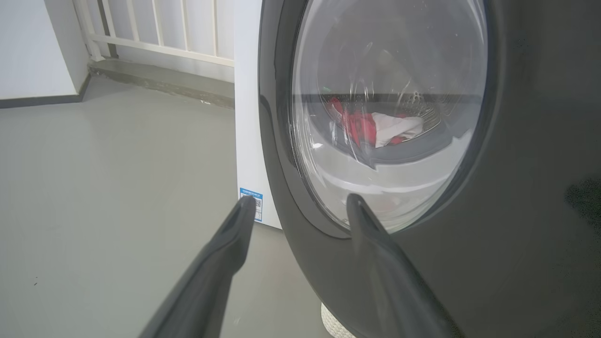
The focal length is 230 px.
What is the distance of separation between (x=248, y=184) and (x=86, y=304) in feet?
1.467

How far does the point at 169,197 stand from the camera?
768mm

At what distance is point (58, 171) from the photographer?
32.09 inches

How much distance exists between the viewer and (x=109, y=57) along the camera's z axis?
1428mm

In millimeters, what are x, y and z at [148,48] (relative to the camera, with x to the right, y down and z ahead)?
(-884, -682, 1287)

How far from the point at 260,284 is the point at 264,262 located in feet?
0.195

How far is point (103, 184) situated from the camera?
786 mm

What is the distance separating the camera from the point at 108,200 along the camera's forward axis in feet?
2.395

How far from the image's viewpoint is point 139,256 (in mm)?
589

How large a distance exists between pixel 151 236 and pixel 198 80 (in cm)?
104.8

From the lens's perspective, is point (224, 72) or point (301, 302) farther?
point (224, 72)

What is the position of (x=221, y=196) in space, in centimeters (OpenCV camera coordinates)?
(-27.1, 11.1, 79.0)

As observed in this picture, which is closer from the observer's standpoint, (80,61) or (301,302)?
(301,302)

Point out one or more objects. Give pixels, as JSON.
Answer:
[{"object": "clothes", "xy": [380, 128]}, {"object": "door", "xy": [516, 188]}]

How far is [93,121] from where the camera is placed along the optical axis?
1124 millimetres

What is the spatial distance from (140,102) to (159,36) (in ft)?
1.304

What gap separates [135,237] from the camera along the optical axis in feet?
2.073

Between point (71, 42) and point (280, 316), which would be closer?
point (280, 316)
